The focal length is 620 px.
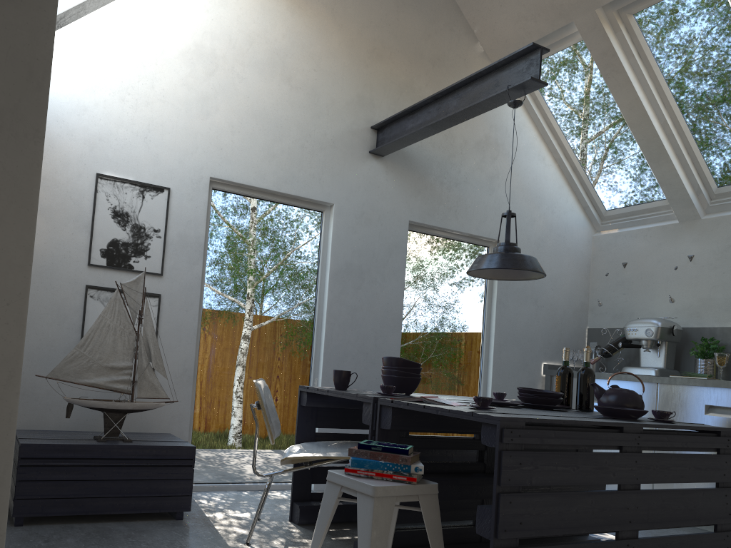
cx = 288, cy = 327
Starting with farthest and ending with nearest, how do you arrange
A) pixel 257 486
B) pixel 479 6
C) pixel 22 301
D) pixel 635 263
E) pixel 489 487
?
pixel 635 263 > pixel 479 6 > pixel 257 486 > pixel 489 487 > pixel 22 301

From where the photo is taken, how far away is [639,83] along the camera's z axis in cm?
472

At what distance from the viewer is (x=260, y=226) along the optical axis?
14.7 feet

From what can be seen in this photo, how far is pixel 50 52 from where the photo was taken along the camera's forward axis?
2.09 metres

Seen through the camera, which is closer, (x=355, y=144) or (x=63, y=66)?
(x=63, y=66)

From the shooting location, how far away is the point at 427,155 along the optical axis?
16.6 ft

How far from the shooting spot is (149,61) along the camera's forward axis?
405cm

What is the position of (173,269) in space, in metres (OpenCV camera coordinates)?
(-0.75, -0.38, 4.11)

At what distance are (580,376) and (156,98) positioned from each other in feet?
10.1

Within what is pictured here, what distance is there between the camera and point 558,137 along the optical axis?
562 centimetres

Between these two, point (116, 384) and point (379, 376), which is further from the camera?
point (379, 376)

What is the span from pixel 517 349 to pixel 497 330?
0.28 m

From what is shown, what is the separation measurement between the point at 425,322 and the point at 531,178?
174cm

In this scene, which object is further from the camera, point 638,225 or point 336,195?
point 638,225

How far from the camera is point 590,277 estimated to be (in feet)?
19.4

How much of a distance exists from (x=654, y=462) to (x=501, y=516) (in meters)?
0.88

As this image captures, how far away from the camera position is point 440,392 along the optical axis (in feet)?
17.0

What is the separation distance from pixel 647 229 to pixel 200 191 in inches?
155

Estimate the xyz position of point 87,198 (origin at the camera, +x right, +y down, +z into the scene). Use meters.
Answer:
(-1.24, -0.80, 3.87)

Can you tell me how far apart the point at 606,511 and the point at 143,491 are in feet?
7.34

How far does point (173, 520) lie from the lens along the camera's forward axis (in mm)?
3436

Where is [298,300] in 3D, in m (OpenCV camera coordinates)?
(0.07, -0.20, 4.62)

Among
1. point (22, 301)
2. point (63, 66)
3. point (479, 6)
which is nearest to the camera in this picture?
point (22, 301)
